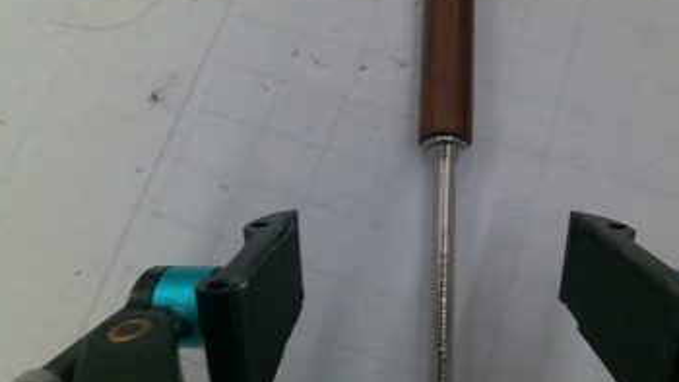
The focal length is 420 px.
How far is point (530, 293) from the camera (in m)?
0.132
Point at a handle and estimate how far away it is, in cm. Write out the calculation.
Location: (451, 51)
Edge pixels: (424, 64), (472, 65)
Size in pixels = √((472 − 424)² + (65 − 64)²) = 48 px
Real size ≈ 1.6 cm
Depth = focal length × real size ÷ size in pixels = 420 × 1.6 ÷ 48 = 14.0 cm
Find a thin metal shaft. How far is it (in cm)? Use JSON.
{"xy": [445, 146], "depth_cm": 13.1}
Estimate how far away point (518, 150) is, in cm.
14.1
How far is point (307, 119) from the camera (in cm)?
14.6
